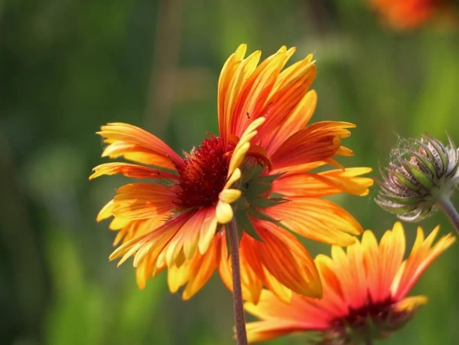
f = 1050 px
Tell me the width of the orange and yellow flower located at (x=236, y=187) in the real world. Answer: 6.5cm
Roughly how far is the dark red disc floret located at (x=202, y=174) from the orange and yellow flower located at (x=236, y=187) in the actual scene? Answer: 1.4cm
width of the flower petal located at (x=317, y=220)? Answer: 1.0cm
